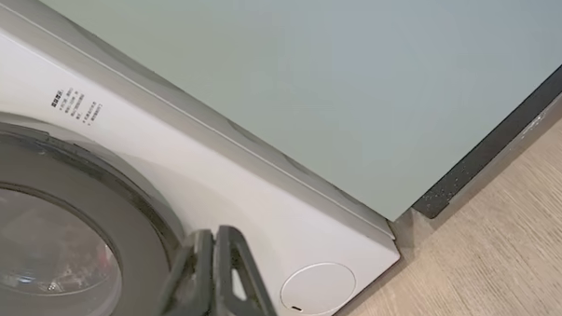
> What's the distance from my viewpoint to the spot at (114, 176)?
47.4cm.
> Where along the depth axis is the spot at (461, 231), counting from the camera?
65.6cm.
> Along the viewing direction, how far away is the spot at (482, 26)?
51.7cm.
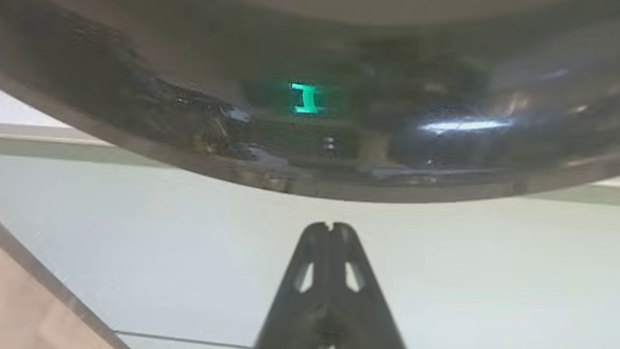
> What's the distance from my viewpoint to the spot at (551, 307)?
38.9cm.
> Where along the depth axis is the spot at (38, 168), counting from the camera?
38.9cm.
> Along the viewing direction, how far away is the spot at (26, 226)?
48.7cm.
